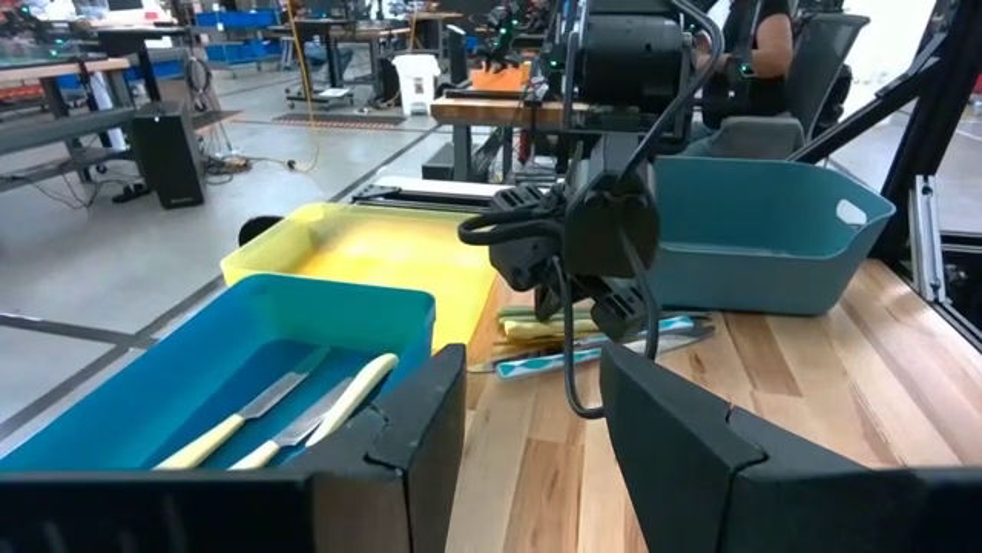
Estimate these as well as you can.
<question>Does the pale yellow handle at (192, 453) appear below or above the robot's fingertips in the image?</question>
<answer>below</answer>
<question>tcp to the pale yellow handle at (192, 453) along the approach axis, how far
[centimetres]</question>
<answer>roughly 17.9 centimetres</answer>
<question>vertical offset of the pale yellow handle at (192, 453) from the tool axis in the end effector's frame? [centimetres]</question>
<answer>down by 17.1 centimetres</answer>
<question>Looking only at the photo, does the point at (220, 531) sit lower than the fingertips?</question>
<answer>yes</answer>
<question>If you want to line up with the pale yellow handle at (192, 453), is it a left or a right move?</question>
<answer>left</answer>
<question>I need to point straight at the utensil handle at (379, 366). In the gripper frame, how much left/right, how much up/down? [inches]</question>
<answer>left by 4.2 inches, then down by 6.1 inches</answer>
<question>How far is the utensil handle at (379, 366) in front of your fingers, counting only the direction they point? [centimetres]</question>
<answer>roughly 27.3 centimetres</answer>
